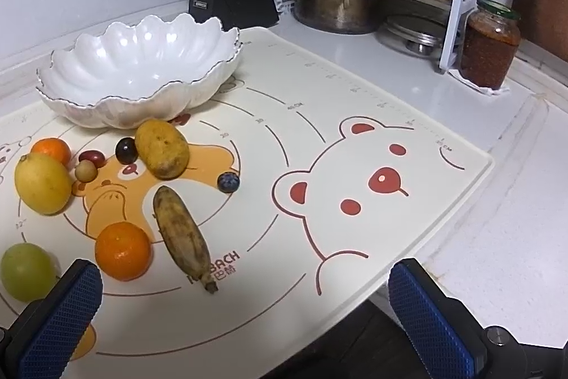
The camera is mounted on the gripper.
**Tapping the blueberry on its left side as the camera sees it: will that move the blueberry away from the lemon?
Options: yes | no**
yes

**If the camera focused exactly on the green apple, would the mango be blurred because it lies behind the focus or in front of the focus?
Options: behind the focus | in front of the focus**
behind the focus

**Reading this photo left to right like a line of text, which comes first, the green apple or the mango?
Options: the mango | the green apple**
the green apple

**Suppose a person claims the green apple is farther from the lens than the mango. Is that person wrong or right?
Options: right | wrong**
wrong

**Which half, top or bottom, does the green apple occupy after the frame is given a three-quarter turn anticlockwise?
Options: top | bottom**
top

